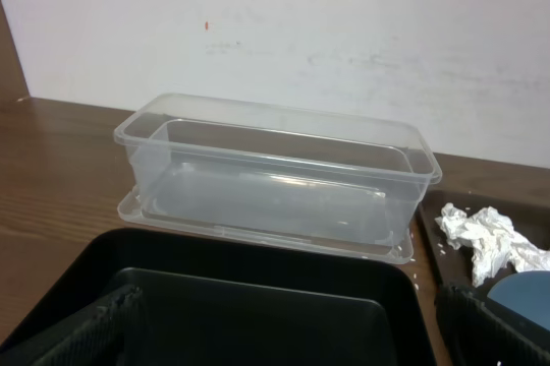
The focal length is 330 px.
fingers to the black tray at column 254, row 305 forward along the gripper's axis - 13.9 centimeters
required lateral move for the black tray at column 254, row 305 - Left
